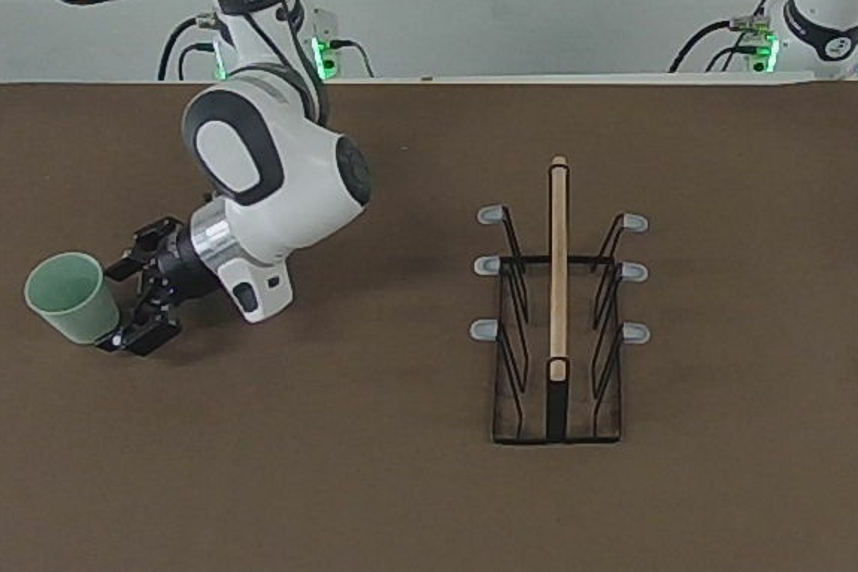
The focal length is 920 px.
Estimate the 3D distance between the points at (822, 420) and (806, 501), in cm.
9.4
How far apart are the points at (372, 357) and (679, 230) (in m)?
0.392
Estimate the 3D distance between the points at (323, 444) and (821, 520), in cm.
50.5
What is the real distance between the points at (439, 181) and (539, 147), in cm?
13.7
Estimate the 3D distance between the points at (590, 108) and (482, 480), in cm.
53.3
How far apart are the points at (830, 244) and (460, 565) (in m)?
0.571
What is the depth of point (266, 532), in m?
0.883
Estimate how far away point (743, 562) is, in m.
0.875
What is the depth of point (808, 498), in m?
0.914
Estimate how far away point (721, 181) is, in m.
1.153
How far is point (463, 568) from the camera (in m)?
0.865
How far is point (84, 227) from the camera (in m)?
1.086
